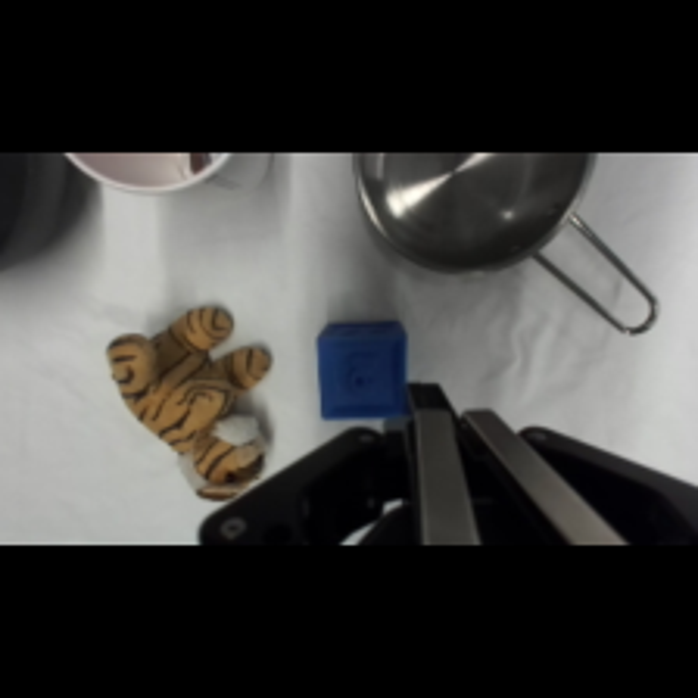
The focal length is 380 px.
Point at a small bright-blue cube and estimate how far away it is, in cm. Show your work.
Location: (363, 372)
Opposite edges: (319, 370), (403, 370)
Size in the image = 403 - 319 = 84 px
Physical size ~ 5.4 cm
Distance = focal length * physical size / size in the image = 380 * 5.4 / 84 = 24.4 cm
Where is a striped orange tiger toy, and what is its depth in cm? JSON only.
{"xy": [188, 391], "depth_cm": 23.9}
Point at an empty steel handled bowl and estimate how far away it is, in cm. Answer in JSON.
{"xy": [475, 207], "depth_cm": 26.4}
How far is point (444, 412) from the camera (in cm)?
11.7
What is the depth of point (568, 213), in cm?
21.6
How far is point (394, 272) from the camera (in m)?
0.28
